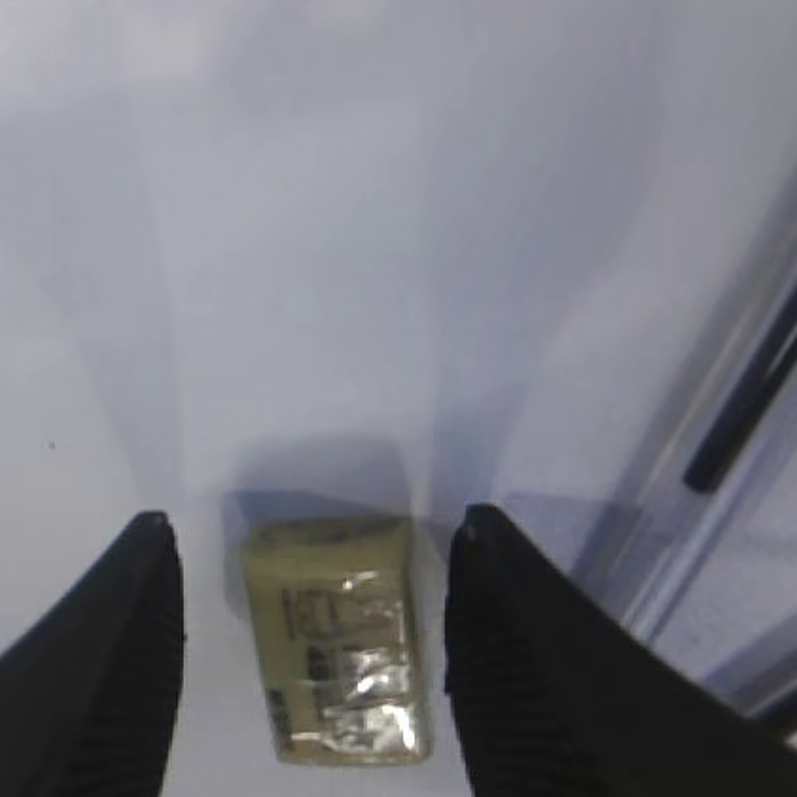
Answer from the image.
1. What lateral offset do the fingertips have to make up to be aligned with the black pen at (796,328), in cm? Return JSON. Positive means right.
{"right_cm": 5.8}
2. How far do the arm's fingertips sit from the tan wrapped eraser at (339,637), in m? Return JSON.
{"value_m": 0.014}
